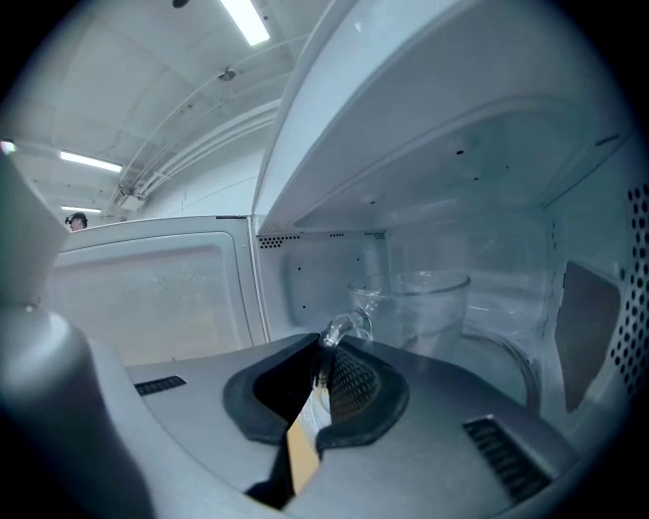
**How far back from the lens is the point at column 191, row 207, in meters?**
Its depth is about 2.231 m.

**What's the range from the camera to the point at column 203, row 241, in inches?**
Somewhere near 6.6 in.

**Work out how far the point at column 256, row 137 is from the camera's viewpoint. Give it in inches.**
It's about 76.9 in away.

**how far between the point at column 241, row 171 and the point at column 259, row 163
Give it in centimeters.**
Somewhere around 31.4 cm.

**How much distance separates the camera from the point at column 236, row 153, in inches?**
Depth: 79.7 in.

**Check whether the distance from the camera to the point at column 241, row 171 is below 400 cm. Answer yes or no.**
Yes

